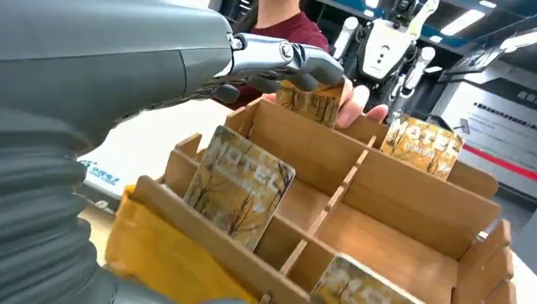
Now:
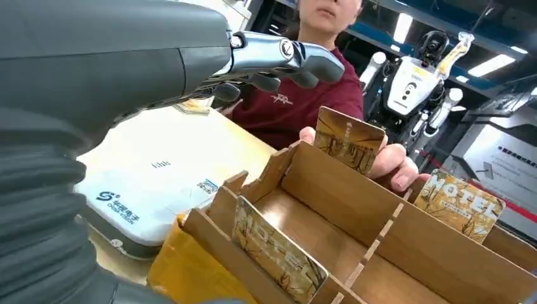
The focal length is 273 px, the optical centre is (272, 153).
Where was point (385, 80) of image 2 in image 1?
[359, 45]
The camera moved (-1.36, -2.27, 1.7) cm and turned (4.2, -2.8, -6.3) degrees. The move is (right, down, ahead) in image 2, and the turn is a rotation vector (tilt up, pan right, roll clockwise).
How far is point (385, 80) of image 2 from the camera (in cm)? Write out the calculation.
In image 1: (359, 45)
Lens distortion: small
Corrected for the turn = (359, 45) rotated by (-4.2, 2.8, 6.3) degrees = (382, 77)
Shift in x = 382 − 385 = -3 px, too small to triangulate
Depth ≈ 160.5 cm
